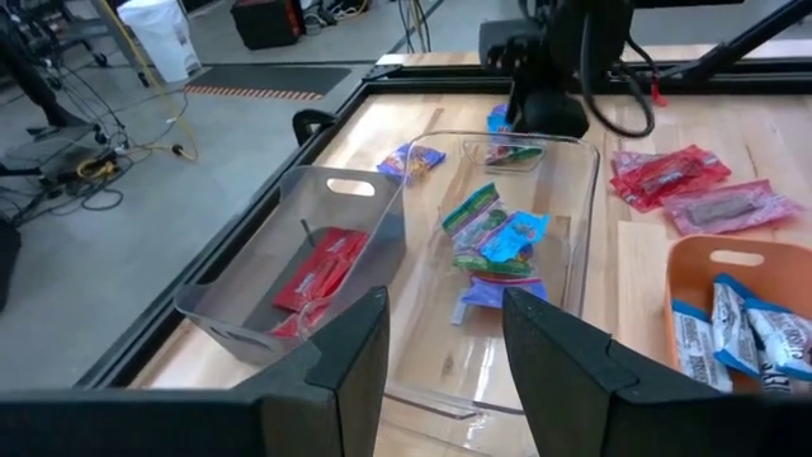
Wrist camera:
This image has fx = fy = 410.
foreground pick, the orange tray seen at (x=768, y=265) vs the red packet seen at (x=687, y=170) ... orange tray
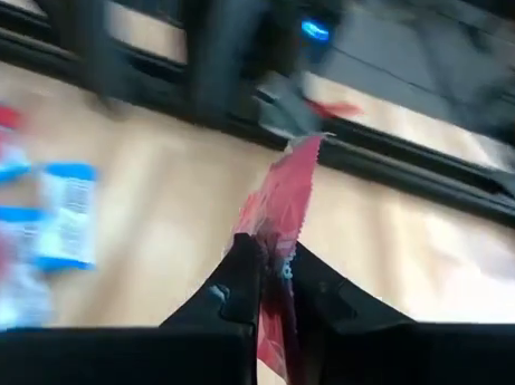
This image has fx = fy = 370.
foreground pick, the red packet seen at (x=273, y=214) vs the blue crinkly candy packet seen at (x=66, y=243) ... red packet
